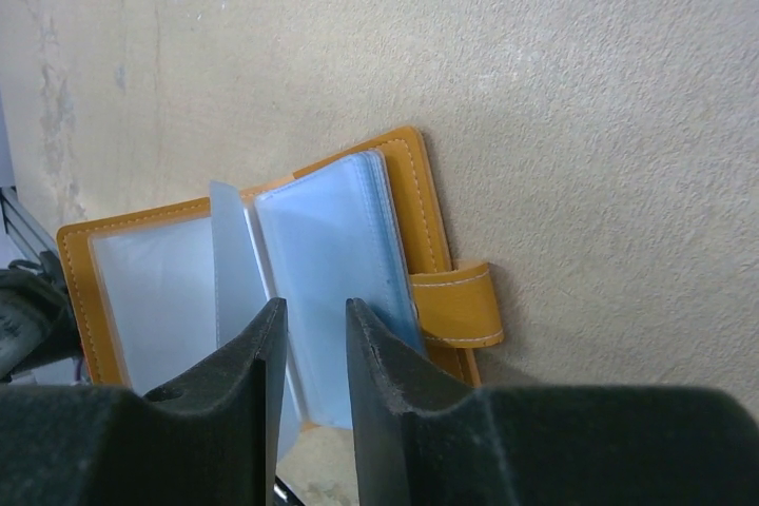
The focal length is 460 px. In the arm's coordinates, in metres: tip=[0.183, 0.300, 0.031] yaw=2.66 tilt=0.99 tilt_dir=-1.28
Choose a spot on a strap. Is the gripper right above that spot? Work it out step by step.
Strap: at (459, 318)
Spot straight below the gripper: (340, 299)
Offset right in the picture ≈ 0.045 m
Offset up in the picture ≈ 0.005 m (as if seen from straight overhead; perspective puts the point's pixel below the landing spot)
Picture right, in the arm's axes = (cos(yaw), sin(yaw)) = (cos(2.66), sin(2.66)) = (-0.886, 0.463)
Picture up, in the arm's axes = (-sin(yaw), cos(yaw)) = (-0.463, -0.886)
Move = offset right · picture right + offset up · picture up = 0.045 · (-0.886, 0.463) + 0.005 · (-0.463, -0.886) = (-0.042, 0.016) m
Goal = tip + move = (0.183, 0.300) + (-0.042, 0.016) = (0.141, 0.316) m
Distance to move = √((-0.042)² + 0.016²) = 0.045 m
Lined up (within 0.02 m)? 0.045 ≥ 0.02, so no
